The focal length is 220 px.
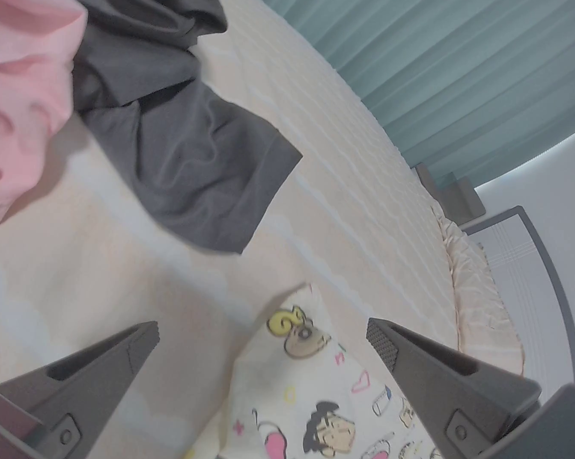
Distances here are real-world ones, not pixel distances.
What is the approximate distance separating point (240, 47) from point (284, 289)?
35.6cm

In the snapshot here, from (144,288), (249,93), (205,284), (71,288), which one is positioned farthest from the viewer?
(249,93)

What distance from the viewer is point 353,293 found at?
0.222 metres

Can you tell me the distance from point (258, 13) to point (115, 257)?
73.7cm

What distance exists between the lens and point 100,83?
0.280ft

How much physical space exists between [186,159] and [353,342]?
206 millimetres

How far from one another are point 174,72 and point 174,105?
0.025 meters

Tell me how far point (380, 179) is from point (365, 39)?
2.926 feet

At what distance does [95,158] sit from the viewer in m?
0.096

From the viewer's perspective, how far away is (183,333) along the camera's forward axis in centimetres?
10.2

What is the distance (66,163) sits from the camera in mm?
83

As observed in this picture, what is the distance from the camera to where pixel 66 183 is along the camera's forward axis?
0.267 feet

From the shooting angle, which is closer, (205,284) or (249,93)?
(205,284)

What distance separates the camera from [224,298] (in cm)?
12.5

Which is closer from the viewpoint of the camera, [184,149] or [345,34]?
[184,149]

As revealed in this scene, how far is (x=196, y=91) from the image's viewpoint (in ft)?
0.452

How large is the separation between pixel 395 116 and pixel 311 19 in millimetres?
666

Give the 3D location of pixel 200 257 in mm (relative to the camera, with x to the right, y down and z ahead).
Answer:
(-51, 17, 124)

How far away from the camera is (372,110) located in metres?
1.083

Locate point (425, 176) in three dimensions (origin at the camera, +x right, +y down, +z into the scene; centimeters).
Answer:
(87.9, -31.9, 127.1)

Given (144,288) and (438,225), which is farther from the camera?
(438,225)

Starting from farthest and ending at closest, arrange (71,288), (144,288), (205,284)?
1. (205,284)
2. (144,288)
3. (71,288)

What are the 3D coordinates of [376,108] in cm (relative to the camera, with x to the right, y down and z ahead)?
(49.5, -64.2, 107.0)
